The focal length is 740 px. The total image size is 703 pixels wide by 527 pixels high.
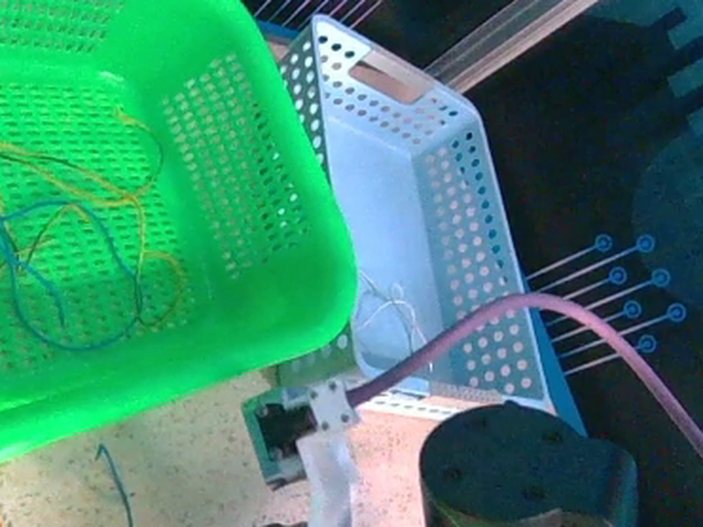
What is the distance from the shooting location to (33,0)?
41.6 centimetres

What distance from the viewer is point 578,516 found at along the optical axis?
21.8 cm

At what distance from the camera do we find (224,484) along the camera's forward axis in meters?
0.436

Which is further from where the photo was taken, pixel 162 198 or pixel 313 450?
pixel 162 198

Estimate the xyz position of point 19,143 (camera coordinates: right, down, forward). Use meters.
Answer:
(-0.192, -0.070, 0.425)

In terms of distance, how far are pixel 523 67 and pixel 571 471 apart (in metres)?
0.663

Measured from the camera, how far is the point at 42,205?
41.7cm

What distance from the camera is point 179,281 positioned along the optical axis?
46.3 cm

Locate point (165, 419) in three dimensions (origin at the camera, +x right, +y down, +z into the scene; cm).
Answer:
(-10.7, 9.0, 42.6)

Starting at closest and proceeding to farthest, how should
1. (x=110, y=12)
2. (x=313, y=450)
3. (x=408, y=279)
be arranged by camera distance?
(x=313, y=450), (x=110, y=12), (x=408, y=279)

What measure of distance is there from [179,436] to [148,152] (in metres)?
0.188

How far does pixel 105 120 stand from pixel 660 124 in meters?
0.527

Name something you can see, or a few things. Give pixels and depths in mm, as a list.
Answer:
- pale basket [412,184]: 710 mm

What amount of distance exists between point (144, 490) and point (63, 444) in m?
0.051

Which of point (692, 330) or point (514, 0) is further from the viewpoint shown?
point (514, 0)

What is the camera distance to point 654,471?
0.733 metres

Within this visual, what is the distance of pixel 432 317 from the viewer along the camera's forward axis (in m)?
0.644

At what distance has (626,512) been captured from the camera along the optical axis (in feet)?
0.734
